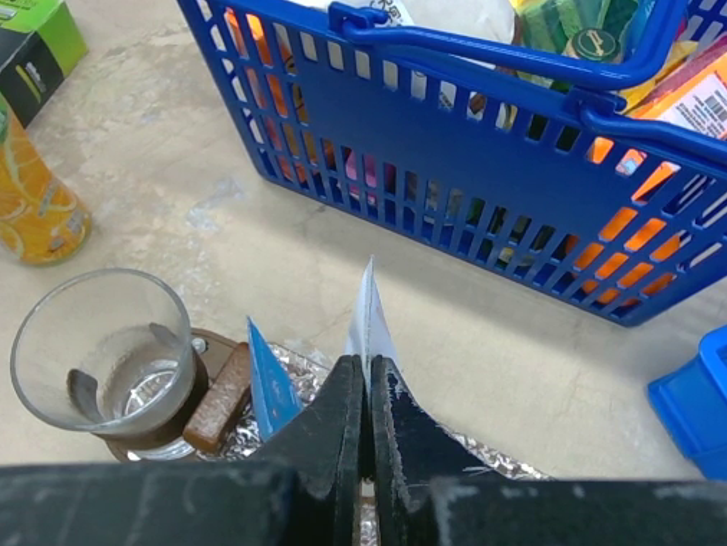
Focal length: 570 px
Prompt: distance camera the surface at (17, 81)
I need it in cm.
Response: Roughly 48.6 centimetres

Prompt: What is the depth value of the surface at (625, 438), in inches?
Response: Roughly 14.9 inches

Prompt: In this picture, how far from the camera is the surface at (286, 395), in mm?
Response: Roughly 228 millimetres

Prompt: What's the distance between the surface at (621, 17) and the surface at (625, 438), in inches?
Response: Roughly 11.0 inches

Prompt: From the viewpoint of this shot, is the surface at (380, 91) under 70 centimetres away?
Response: Yes

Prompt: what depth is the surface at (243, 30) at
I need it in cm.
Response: Roughly 32.1 centimetres

